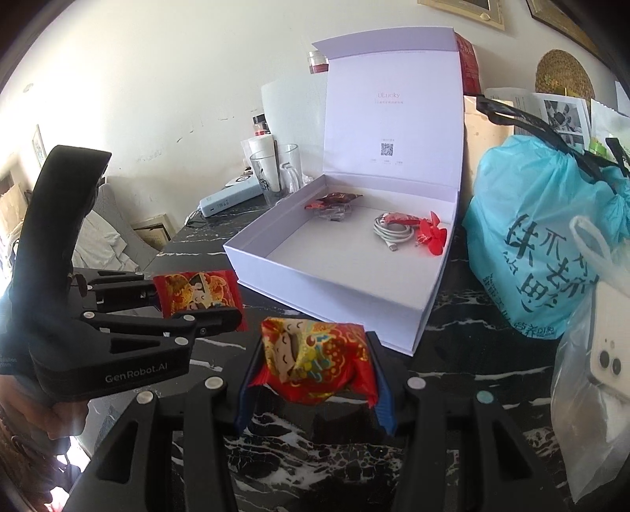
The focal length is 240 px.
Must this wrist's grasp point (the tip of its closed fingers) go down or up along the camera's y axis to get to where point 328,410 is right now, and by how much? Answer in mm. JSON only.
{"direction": "down", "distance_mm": 71}

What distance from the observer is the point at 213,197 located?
0.506 metres

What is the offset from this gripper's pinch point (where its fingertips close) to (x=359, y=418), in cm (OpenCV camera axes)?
(3.4, 7.4, 2.9)

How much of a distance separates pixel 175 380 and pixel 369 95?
45.7 centimetres

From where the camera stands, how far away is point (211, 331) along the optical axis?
0.477 ft

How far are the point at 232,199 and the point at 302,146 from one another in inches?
7.69

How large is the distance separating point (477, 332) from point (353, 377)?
0.546ft

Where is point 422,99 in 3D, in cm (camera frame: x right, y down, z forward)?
(15.4, -24.6, 25.1)

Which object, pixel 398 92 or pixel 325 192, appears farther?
pixel 325 192

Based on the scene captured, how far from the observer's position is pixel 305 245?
0.332 meters

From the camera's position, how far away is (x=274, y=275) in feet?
0.769

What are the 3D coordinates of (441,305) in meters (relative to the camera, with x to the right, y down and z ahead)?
(0.130, 0.033, 0.220)

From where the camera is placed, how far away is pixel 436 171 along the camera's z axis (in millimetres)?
281

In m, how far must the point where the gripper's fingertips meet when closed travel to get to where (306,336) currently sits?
0.032

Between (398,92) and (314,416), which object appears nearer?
(314,416)

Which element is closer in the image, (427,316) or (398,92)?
(427,316)

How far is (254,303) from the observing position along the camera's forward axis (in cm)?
27.1

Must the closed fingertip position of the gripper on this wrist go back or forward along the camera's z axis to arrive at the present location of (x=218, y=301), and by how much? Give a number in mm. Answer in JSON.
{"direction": "forward", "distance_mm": 39}

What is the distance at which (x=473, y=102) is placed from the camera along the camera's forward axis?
0.684 feet

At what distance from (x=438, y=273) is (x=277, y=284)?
15.3 centimetres

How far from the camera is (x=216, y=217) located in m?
0.483

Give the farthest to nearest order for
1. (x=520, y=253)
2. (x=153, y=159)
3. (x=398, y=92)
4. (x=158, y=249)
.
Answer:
(x=158, y=249) → (x=153, y=159) → (x=398, y=92) → (x=520, y=253)

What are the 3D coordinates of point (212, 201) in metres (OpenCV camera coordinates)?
(-0.223, -0.158, 0.489)

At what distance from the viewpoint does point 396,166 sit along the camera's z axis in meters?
0.312

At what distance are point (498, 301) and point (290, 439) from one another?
0.227 metres

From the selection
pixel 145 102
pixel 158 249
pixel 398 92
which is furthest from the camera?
pixel 158 249

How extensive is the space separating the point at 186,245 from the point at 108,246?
0.663m
